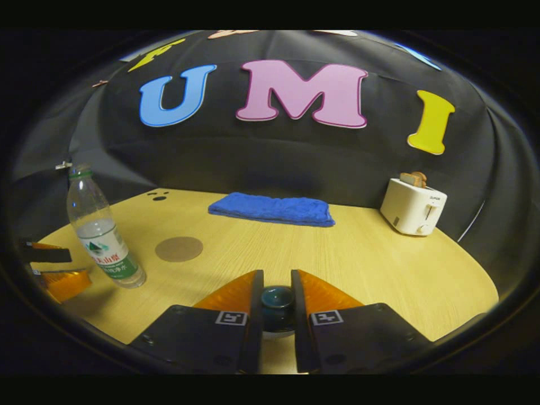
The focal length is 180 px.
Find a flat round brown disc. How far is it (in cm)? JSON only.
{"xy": [179, 248], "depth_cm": 32.8}
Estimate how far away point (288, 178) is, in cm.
61.3
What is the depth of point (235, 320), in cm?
6.5
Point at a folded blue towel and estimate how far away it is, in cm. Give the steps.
Pixel: (272, 208)
Opposite edges: (212, 203), (329, 213)
Apparent span = √((329 − 212)² + (213 − 203)²) = 117 px
Actual span ≈ 36.8 cm
Depth = focal length × actual span / apparent span = 180 × 36.8 / 117 = 56.6 cm
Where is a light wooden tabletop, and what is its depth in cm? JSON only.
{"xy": [365, 253], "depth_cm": 36.7}
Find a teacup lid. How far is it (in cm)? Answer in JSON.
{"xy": [277, 300], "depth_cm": 10.5}
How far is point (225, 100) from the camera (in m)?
0.464
